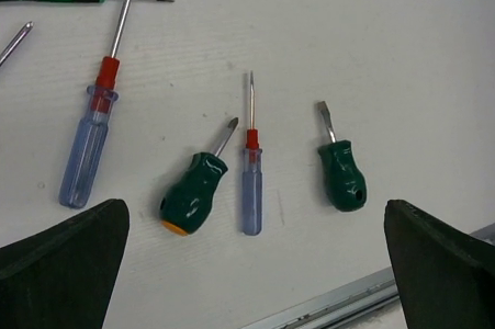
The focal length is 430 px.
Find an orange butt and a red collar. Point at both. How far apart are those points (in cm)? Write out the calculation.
Orange butt: pixel (176, 228), depth ≈ 29.1 cm
Red collar: pixel (108, 74), depth ≈ 27.9 cm
Difference in the image plane ≈ 11.1 cm
Depth difference = 29.1 − 27.9 = 1.2 cm
Distance = √(difference in the image plane² + depth difference²) = √(11.1² + 1.2²) = 11.2 cm
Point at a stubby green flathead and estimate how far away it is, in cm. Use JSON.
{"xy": [341, 174], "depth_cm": 35.4}
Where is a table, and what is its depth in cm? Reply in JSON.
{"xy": [413, 34], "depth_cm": 42.0}
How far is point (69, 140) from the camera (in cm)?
28.2
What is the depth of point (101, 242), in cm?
12.7
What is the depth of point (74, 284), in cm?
10.9
